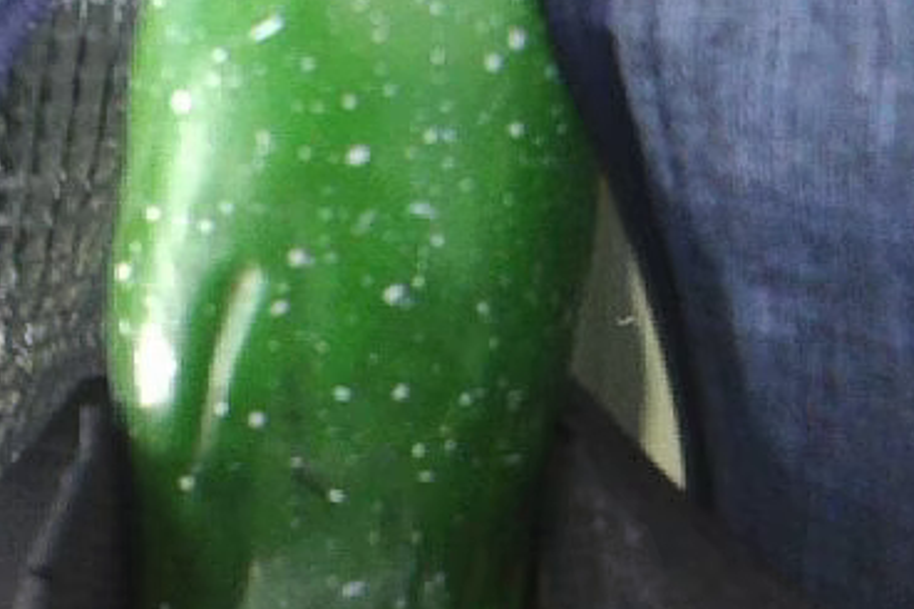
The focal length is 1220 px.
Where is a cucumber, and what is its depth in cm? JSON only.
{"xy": [356, 219], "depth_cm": 8.7}
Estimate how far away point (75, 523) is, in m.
0.090
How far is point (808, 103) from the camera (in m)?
0.085
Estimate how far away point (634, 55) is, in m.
0.086
